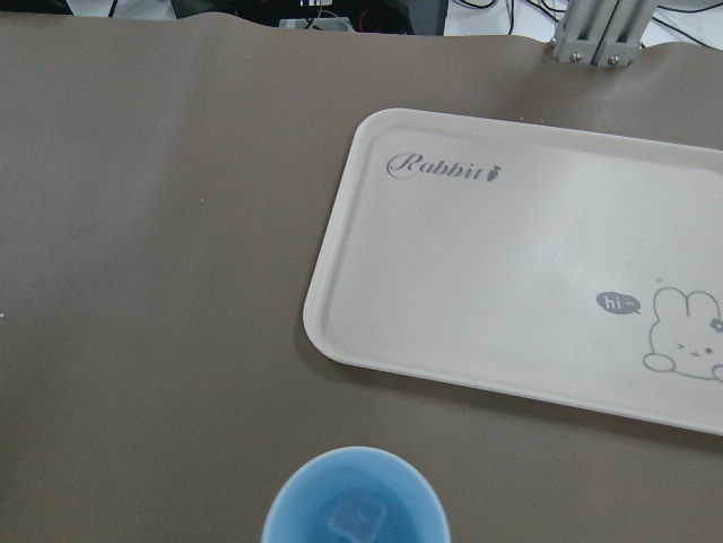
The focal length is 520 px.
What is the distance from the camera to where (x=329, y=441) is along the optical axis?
1.018ft

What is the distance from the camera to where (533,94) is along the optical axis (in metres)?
0.448

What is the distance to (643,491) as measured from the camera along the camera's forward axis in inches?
11.50

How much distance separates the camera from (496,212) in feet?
1.276

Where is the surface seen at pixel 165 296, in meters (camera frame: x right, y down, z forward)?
(-0.136, 0.019, 0.361)

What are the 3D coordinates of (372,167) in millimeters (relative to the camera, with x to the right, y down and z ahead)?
(7, -80, 413)

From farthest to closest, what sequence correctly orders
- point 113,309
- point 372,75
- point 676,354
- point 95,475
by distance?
point 372,75, point 113,309, point 676,354, point 95,475

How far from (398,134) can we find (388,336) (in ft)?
0.587

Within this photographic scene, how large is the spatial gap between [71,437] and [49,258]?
0.449 ft

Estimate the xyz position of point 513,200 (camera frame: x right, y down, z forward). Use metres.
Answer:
(0.113, -0.052, 0.394)

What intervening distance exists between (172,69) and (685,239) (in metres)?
0.447

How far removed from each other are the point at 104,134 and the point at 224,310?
20.6cm

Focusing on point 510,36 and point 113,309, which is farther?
point 510,36

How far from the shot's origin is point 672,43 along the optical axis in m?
0.474

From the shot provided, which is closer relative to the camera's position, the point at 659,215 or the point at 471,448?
the point at 471,448

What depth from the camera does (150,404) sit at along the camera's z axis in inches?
12.75

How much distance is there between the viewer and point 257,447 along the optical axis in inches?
12.19

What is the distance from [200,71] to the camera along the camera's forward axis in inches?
18.65

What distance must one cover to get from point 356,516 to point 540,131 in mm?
317

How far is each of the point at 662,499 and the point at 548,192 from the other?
0.216 metres

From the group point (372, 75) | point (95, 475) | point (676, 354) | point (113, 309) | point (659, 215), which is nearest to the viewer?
point (95, 475)

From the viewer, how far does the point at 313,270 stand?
1.209 feet

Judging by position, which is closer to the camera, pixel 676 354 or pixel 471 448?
pixel 471 448
